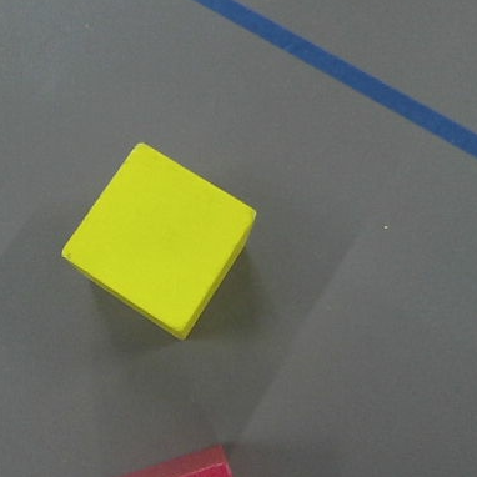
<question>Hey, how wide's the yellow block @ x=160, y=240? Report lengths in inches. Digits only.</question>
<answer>2.0</answer>
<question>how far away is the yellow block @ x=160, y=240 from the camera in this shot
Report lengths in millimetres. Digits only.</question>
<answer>196</answer>
